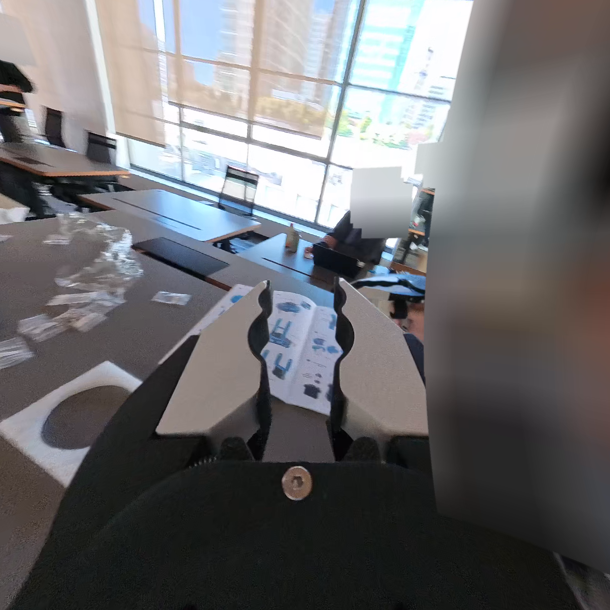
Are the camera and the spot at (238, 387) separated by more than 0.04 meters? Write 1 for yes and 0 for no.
1
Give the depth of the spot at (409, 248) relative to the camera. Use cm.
286 centimeters from the camera.
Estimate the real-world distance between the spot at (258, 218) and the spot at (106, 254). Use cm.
Approximately 336 centimeters.
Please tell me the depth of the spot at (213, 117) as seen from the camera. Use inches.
Estimated at 144 inches.
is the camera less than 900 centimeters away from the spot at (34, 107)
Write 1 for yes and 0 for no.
1
